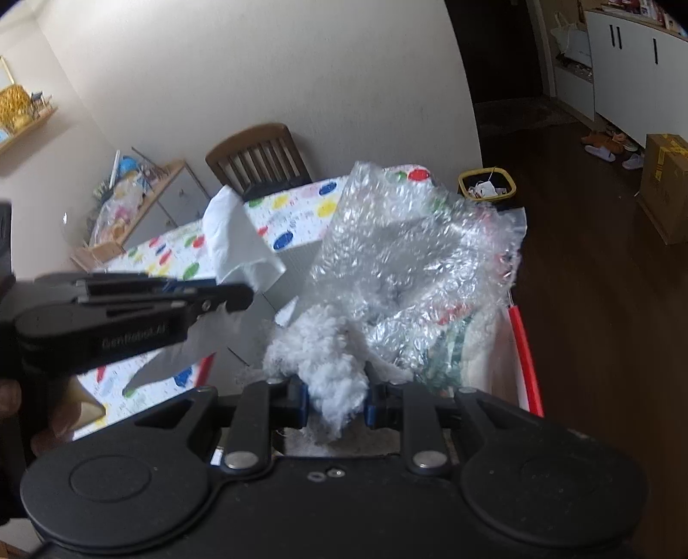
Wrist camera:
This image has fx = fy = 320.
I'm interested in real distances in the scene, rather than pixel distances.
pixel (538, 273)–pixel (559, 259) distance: 137 millimetres
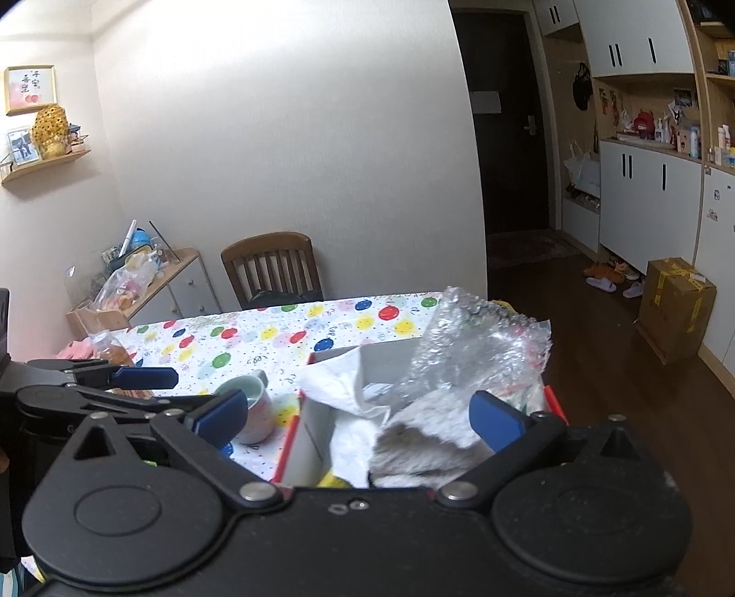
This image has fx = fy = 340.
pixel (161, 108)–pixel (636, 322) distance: 2637 millimetres
